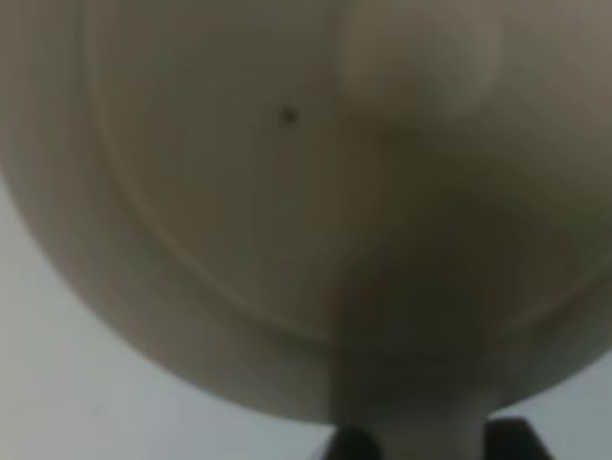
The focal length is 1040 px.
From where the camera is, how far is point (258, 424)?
20.09 inches

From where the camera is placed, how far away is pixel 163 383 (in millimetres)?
411

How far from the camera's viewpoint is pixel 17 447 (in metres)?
0.38

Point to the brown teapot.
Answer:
(373, 103)

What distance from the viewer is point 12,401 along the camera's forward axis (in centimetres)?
35.1

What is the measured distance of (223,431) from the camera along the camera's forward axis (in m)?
0.49

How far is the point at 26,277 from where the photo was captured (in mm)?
302

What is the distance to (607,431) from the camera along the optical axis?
521 mm

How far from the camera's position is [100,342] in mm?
357
